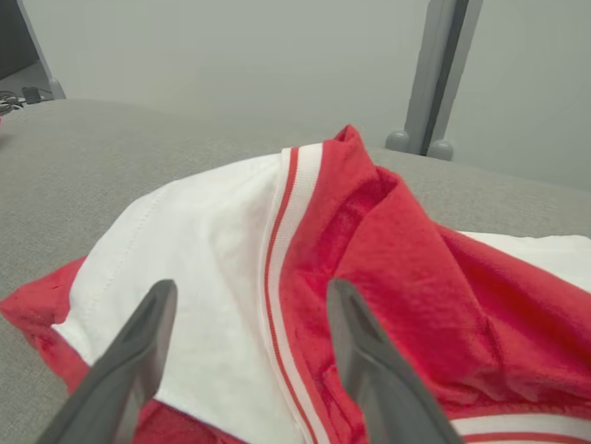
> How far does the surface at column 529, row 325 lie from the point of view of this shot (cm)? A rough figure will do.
16 centimetres.
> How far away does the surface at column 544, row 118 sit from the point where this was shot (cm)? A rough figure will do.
60 centimetres.
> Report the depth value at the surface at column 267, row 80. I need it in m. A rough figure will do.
0.77 metres.
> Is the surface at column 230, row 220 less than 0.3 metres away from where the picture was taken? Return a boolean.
True
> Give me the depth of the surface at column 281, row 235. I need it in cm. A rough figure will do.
17 centimetres.
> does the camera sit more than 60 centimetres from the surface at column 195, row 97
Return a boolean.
True
